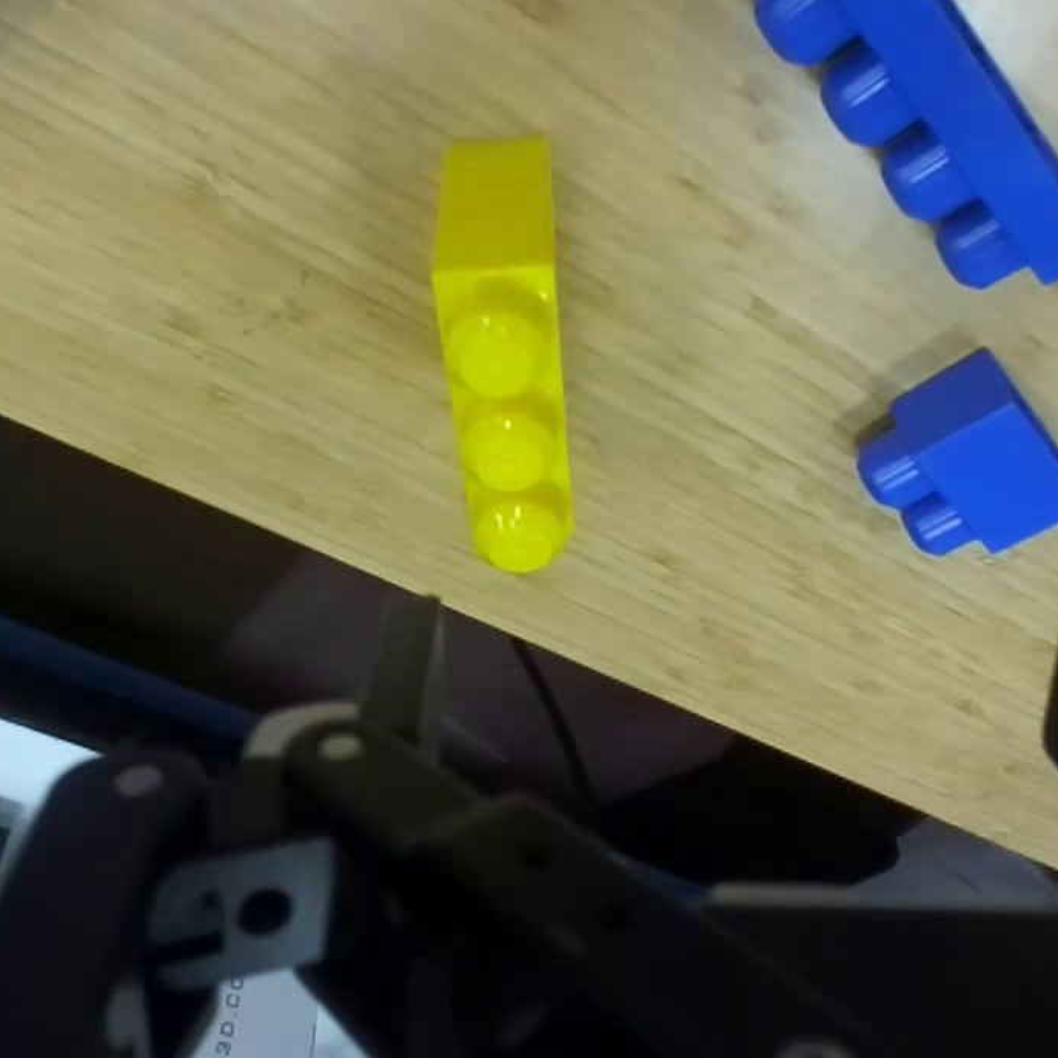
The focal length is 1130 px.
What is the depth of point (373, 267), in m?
0.366
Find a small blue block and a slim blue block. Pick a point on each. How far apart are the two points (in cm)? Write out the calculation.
Small blue block: pixel (983, 448), depth ≈ 37.9 cm
Slim blue block: pixel (935, 120), depth ≈ 29.7 cm
Difference across the image ≈ 9.3 cm
Depth difference = 37.9 - 29.7 = 8.2 cm
Total distance = √(difference across the image² + depth difference²) = √(9.3² + 8.2²) = 12.4 cm
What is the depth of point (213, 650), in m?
0.883
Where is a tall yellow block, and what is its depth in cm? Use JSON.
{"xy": [504, 359], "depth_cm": 27.6}
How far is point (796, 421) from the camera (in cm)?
41.0
